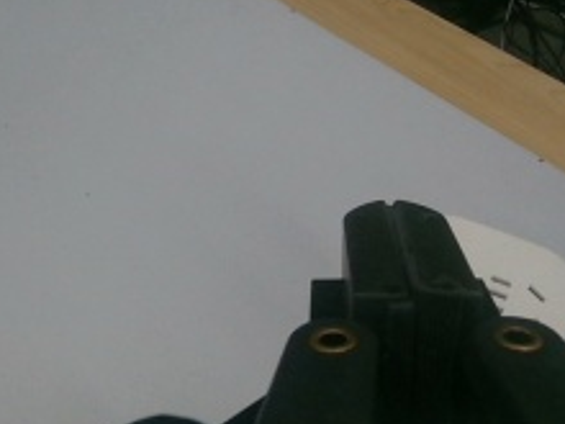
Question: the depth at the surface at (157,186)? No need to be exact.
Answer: about 29 centimetres

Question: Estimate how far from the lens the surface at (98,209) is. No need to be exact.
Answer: about 28 centimetres

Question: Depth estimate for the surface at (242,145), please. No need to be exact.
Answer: about 31 centimetres

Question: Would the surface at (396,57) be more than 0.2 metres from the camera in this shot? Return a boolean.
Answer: true

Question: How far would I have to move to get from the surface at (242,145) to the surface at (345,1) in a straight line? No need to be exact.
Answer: about 19 centimetres

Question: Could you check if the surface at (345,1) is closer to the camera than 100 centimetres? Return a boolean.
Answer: true

